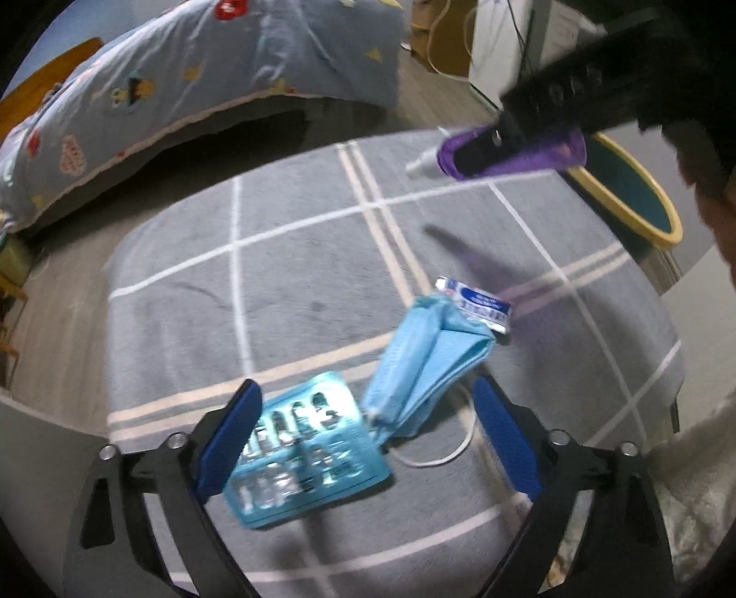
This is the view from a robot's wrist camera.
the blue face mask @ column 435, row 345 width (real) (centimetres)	3.9
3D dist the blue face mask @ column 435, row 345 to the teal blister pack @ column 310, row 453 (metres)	0.089
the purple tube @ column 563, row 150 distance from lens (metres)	0.093
